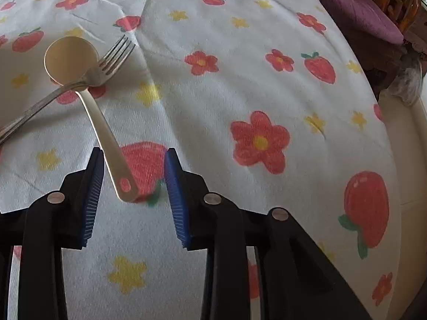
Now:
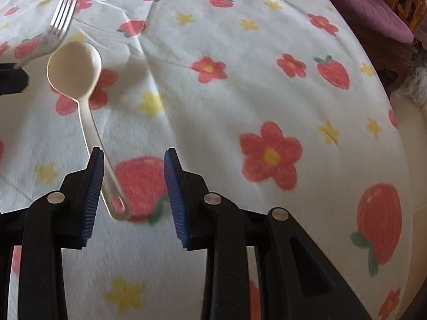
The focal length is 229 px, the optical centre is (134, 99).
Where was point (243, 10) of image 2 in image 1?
[235, 8]
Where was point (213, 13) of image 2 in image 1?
[206, 10]
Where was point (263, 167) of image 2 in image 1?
[253, 152]
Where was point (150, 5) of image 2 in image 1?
[145, 2]
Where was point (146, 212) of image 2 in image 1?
[145, 194]
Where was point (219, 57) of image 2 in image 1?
[211, 51]
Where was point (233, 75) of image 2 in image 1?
[224, 68]
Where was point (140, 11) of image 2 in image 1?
[135, 7]
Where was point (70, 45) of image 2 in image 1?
[67, 39]
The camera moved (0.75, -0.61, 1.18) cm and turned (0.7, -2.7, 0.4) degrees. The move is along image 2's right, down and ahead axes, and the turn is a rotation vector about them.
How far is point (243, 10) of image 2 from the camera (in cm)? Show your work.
Match in image 1: (235, 8)
Lens distortion: too large to triangulate
Depth by eye ≈ 26.7 cm
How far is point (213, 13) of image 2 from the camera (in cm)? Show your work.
Match in image 1: (206, 10)
Lens distortion: too large to triangulate
Depth by eye ≈ 26.8 cm
